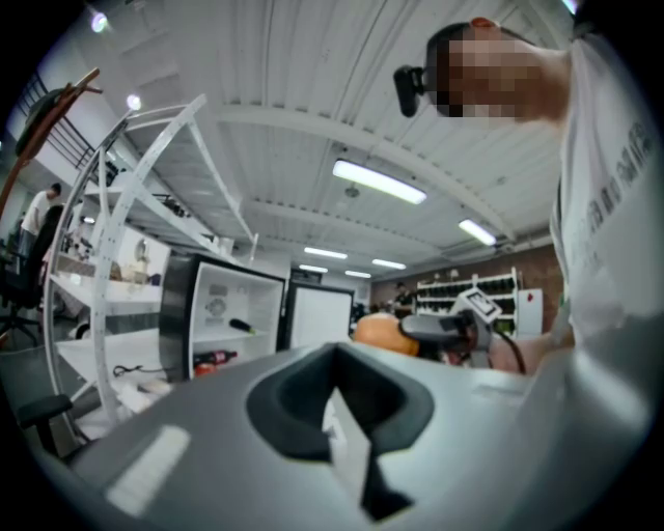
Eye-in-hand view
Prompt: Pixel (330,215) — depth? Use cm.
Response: 316.2 centimetres

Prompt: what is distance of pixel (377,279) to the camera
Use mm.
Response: 5474 millimetres

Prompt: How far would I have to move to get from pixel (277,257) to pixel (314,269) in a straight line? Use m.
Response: 1.331 metres

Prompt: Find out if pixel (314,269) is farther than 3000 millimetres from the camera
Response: yes

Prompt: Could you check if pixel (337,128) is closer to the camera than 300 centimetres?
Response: yes

